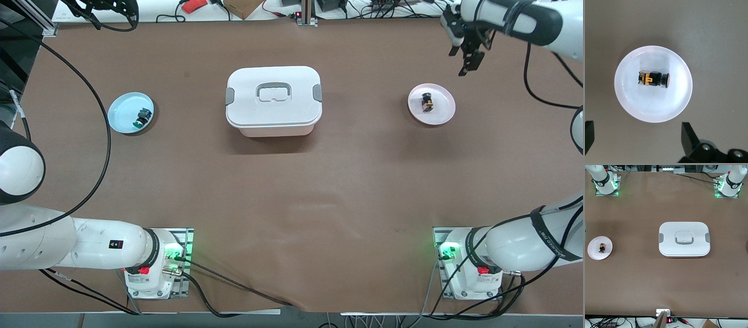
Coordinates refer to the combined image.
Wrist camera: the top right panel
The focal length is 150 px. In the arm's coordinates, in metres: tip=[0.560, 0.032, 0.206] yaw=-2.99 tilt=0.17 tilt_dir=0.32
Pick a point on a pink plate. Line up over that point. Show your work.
Pink plate: at (640, 105)
Spot straight below the gripper: (656, 86)
Error right in the picture ≈ -0.044 m
Error up in the picture ≈ -0.056 m
Picture right, in the arm's axes = (cos(yaw), sin(yaw)) = (cos(-2.99), sin(-2.99)) = (-0.989, -0.151)
Picture up, in the arm's axes = (-sin(yaw), cos(yaw)) = (0.151, -0.989)
Move = error right · picture right + error up · picture up = -0.044 · (-0.989, -0.151) + (-0.056) · (0.151, -0.989) = (0.035, 0.062) m
Target = tip + move = (0.560, 0.032) + (0.035, 0.062) = (0.595, 0.094) m
Distance to move = √(0.035² + 0.062²) = 0.071 m
Lined up to begin with (within 0.02 m)? 0.071 ≥ 0.02, so no
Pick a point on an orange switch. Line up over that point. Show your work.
Orange switch: at (654, 80)
Spot straight below the gripper: (656, 86)
Error right in the picture ≈ -0.005 m
Error up in the picture ≈ 0.017 m
Picture right, in the arm's axes = (cos(yaw), sin(yaw)) = (cos(-2.99), sin(-2.99)) = (-0.989, -0.151)
Picture up, in the arm's axes = (-sin(yaw), cos(yaw)) = (0.151, -0.989)
Move = error right · picture right + error up · picture up = -0.005 · (-0.989, -0.151) + 0.017 · (0.151, -0.989) = (0.008, -0.016) m
Target = tip + move = (0.560, 0.032) + (0.008, -0.016) = (0.568, 0.016) m
Distance to move = √(0.008² + (-0.016)²) = 0.018 m
Lined up to begin with (within 0.02 m)? 0.018 < 0.02, so yes
